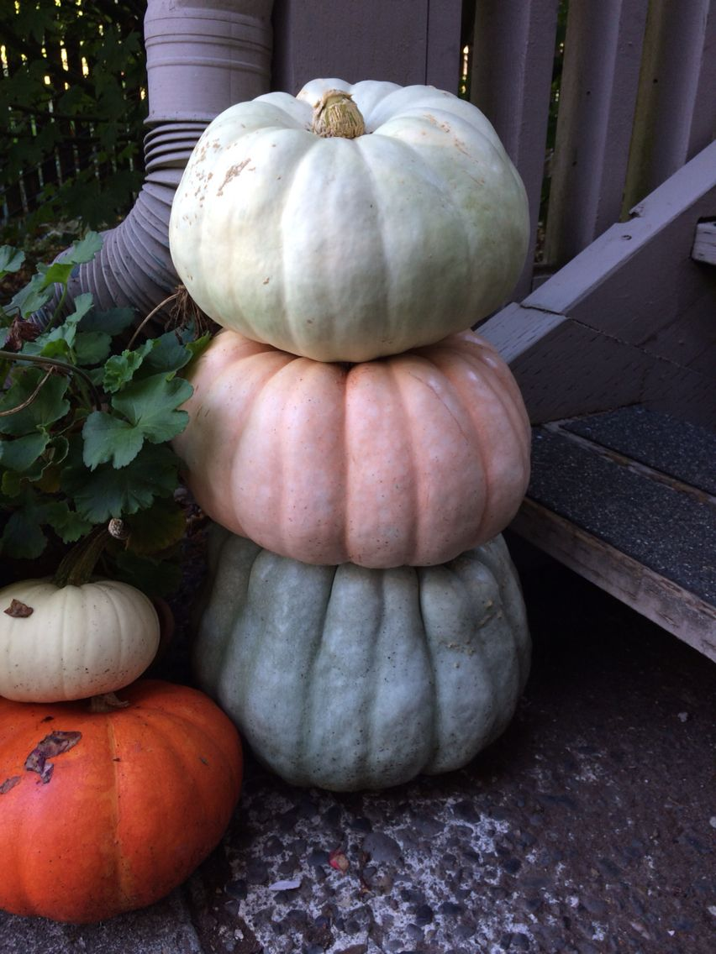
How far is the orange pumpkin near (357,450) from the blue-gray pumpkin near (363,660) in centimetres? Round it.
19 centimeters
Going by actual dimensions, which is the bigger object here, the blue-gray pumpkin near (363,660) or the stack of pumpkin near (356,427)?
the stack of pumpkin
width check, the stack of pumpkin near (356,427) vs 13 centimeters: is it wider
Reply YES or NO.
YES
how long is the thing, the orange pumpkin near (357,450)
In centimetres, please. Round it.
30 centimeters
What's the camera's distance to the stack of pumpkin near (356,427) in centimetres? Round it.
97 centimeters
